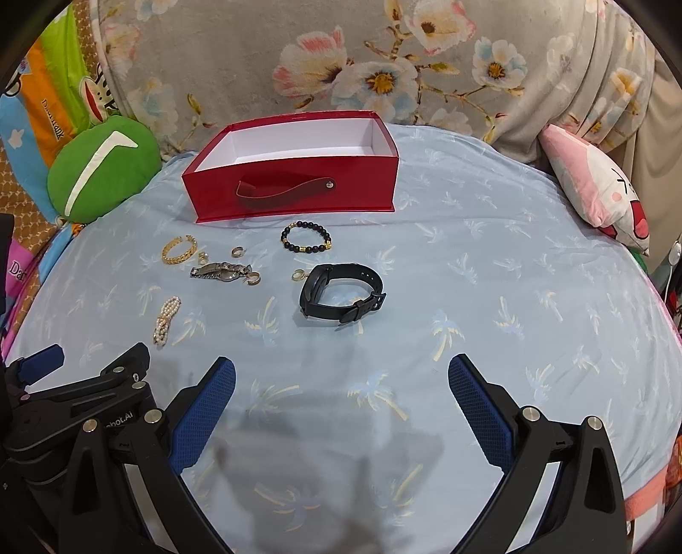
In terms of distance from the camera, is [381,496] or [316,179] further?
[316,179]

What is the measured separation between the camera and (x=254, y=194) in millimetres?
353

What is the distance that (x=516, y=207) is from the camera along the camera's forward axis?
433mm

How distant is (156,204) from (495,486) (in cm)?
68.6

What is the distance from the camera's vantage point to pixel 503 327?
25.0 cm

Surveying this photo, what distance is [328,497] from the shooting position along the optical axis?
15.0cm

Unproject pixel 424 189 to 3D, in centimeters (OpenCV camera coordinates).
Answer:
(15.2, -18.0, 45.1)

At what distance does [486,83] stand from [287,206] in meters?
0.607

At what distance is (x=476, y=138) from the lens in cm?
57.0

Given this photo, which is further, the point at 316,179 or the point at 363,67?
the point at 363,67

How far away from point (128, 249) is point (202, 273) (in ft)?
0.697

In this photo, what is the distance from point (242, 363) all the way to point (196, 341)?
2.38 inches

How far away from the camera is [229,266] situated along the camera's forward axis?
302 millimetres

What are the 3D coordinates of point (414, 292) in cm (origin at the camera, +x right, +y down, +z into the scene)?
(7.9, 0.7, 28.4)

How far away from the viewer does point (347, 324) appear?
257 millimetres

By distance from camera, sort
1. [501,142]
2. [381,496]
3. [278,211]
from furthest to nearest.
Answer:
1. [501,142]
2. [278,211]
3. [381,496]

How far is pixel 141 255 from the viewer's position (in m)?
0.334

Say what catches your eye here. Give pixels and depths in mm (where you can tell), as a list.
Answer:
- silver metal watch (222,271): 302 mm
- black smartwatch (341,294): 282 mm
- dark bead bracelet (306,237)
- gold cuff bracelet (179,249)
- empty red box (294,188): 335 mm
- green round cushion (102,171)
